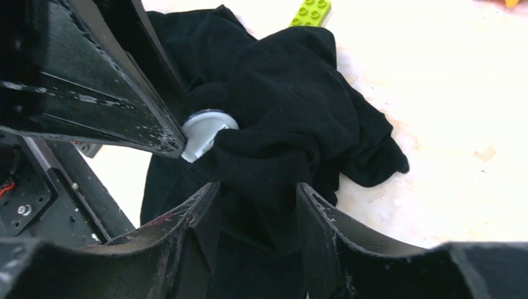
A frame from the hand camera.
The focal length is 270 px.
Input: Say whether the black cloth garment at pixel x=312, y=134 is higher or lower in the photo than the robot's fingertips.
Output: higher
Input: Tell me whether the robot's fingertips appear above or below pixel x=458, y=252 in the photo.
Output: above
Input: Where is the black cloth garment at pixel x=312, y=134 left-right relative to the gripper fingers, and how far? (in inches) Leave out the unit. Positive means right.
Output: 1.3
